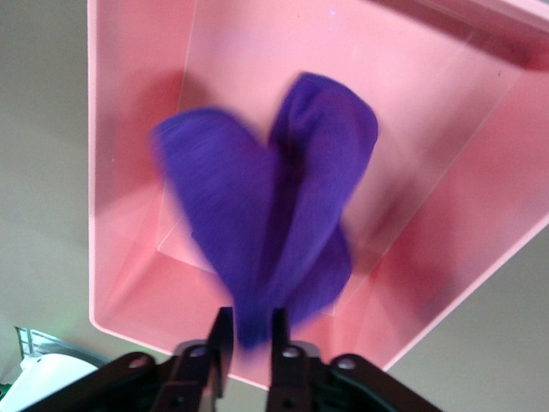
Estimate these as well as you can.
Query: Give a pixel on any bin, and its distance along the optical axis in inches.
Result: <137, 69>, 7.7 inches
Query: Check whether the distance from the camera to the cloth at <266, 206> is below 4 inches. True or false?
Result: false
